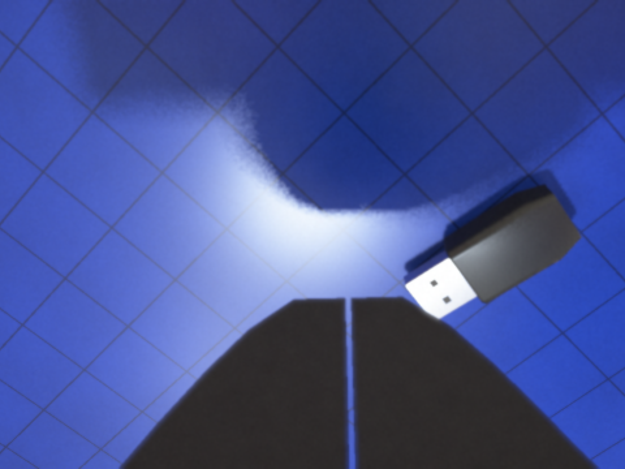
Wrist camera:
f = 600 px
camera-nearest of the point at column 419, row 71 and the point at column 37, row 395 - The point at column 419, row 71.
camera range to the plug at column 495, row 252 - 12.6 cm.
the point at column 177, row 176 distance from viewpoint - 13.4 cm.
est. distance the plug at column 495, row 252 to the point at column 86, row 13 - 9.7 cm.
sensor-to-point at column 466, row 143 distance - 12.7 cm.
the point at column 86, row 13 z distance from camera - 12.1 cm.
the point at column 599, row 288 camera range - 13.9 cm.
